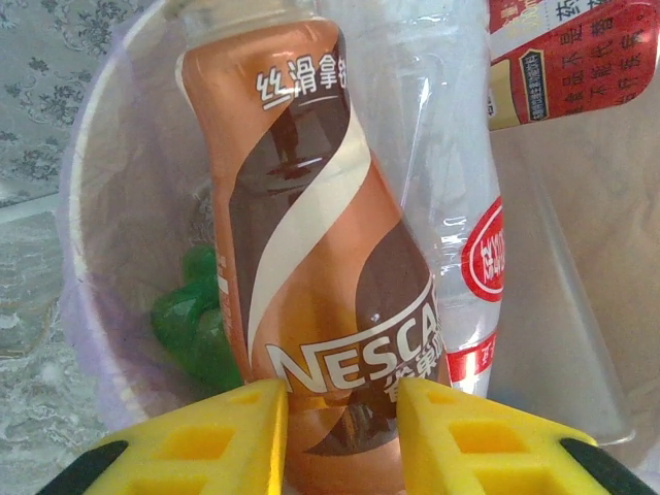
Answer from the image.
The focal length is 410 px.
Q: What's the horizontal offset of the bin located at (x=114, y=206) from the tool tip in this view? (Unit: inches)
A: 2.9 in to the left.
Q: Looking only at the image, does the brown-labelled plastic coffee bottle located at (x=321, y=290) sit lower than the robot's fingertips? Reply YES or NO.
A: NO.
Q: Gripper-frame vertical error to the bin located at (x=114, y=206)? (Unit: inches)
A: 1.1 in up.
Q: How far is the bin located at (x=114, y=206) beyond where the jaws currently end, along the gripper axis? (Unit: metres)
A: 0.054 m.
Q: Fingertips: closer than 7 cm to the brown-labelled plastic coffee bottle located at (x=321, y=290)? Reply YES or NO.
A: YES.
